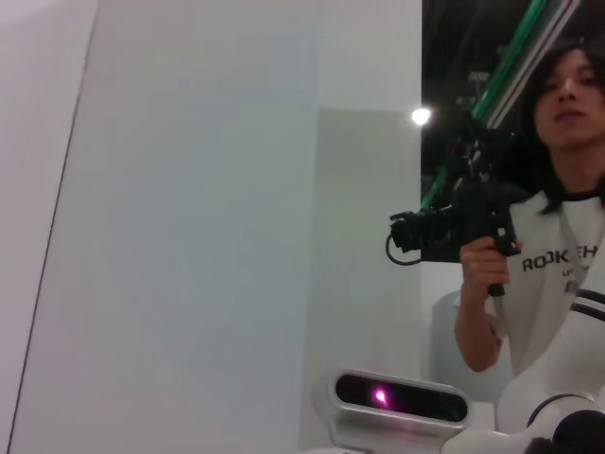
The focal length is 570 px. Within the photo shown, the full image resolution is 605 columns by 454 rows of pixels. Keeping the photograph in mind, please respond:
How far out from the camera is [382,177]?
1.881 m

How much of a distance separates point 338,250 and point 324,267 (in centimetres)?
7.3

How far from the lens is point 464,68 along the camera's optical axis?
461.6 centimetres

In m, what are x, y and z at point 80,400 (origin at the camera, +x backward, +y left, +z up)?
(-0.773, 0.286, -0.228)

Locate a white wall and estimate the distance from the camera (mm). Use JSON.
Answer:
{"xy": [209, 209], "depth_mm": 889}

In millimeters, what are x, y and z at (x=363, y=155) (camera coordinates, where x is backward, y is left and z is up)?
(-1896, -221, 243)

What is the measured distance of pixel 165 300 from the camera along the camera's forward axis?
2.738 ft

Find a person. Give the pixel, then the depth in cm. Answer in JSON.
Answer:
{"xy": [558, 228], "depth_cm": 104.6}

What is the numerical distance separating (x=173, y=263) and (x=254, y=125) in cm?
26.7

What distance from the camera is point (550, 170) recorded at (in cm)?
110.1

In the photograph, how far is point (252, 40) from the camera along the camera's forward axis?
0.998m

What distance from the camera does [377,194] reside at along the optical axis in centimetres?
185.6

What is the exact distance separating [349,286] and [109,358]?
101.9 centimetres

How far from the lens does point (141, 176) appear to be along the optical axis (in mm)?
879

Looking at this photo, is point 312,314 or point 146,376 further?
point 312,314

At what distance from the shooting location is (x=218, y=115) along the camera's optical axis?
0.939 m

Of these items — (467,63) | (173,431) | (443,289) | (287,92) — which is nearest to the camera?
(173,431)

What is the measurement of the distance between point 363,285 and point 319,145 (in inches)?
18.97

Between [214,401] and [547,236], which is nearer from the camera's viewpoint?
[214,401]
